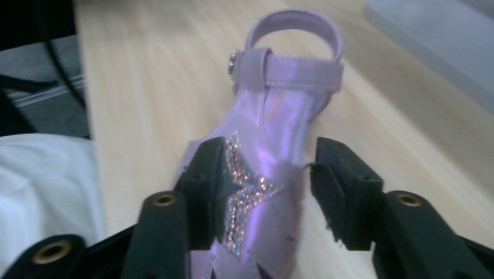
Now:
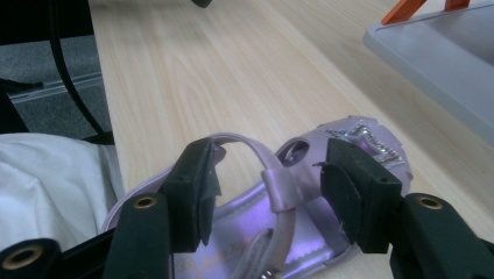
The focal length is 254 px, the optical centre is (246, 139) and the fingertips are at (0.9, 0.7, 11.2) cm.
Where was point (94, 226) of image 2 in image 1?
[89, 220]
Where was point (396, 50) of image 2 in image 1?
[400, 22]
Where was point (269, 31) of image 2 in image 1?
[257, 10]
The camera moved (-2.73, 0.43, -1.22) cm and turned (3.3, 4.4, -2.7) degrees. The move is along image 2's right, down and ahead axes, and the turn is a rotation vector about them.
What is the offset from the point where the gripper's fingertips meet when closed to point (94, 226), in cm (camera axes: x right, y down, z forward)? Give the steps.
In image 1: (89, 220)
Lens distortion: small
Without the rotation = (89, 220) rotated by (-3.3, -4.4, 2.7) degrees = (53, 233)
Shift in x = 53 - 94 = -41 px
Pixels from centre = 53 - 246 = -193 px
Depth = (focal length · move right - pixels from centre · move ahead) / shift = (254 · (-2.73) - (-193) · (-1.22)) / (-41) = (-693.42 - 235.46) / (-41) = -928.88 / (-41) = 22.7 cm
Right of the camera = (x - centre x) · depth / focal length = (94 - 246) · 22.7 / 254 = -13.6 cm
Down from the camera = (y - centre y) · depth / focal length = (226 - 139) · 22.7 / 254 = 7.8 cm
Offset = (right, down, depth) - fingertips = (-13.6, 7.8, 22.7) - (0.9, 0.7, 11.2) = (-14.5, 7.1, 11.5) cm
Would closing now pinch that exact spot? no
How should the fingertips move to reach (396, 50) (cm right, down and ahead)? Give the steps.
In image 1: (400, 22)
Lens distortion: small
Without the rotation = (400, 22) rotated by (-3.3, -4.4, 2.7) degrees = (376, 50)
Shift in x = 376 - 396 = -20 px
Pixels from centre = 376 - 246 = 130 px
Depth = (focal length · move right - pixels from centre · move ahead) / shift = (254 · (-2.73) - 130 · (-1.22)) / (-20) = (-693.42 - (-158.6)) / (-20) = -534.82 / (-20) = 26.7 cm
Right of the camera = (x - centre x) · depth / focal length = (396 - 246) · 26.7 / 254 = 15.8 cm
Down from the camera = (y - centre y) · depth / focal length = (50 - 139) · 26.7 / 254 = -9.4 cm
Offset = (right, down, depth) - fingertips = (15.8, -9.4, 26.7) - (0.9, 0.7, 11.2) = (14.9, -10.1, 15.5) cm
Would closing now pinch that exact spot? no
